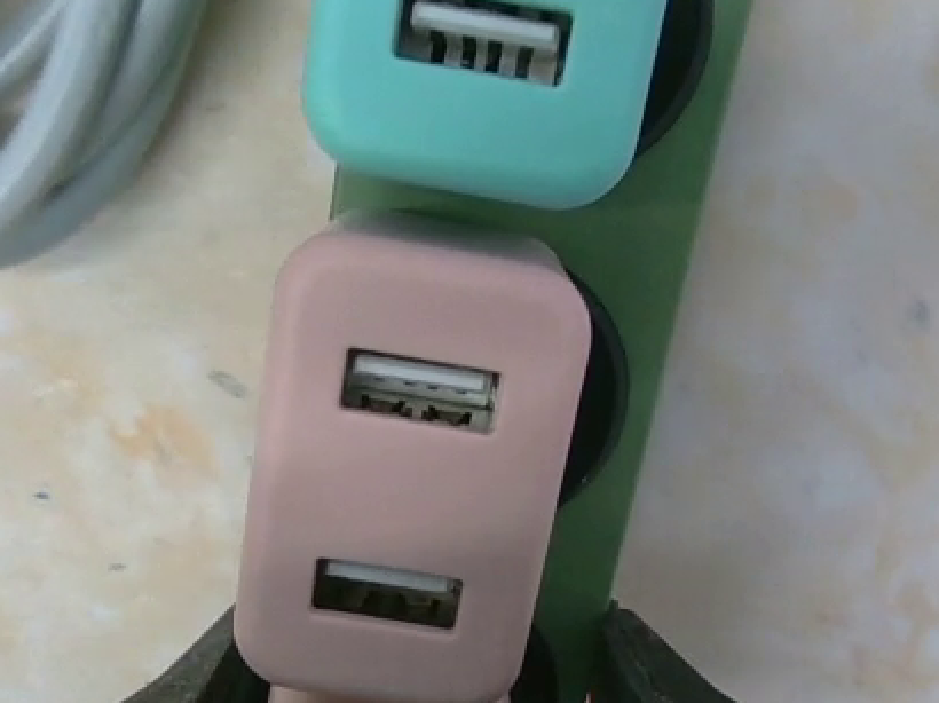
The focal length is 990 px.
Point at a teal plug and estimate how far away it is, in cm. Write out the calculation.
Pixel: (482, 30)
Edge pixels: (305, 70), (651, 70)
Span in the image = 651 - 305 = 346 px
True span ≈ 2.7 cm
Distance from the camera = focal length × true span / span in the image = 990 × 2.7 / 346 = 7.7 cm
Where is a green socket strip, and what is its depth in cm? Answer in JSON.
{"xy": [624, 241], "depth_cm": 11.4}
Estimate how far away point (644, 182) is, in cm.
11.3
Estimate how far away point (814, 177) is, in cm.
14.8
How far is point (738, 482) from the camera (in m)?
0.163
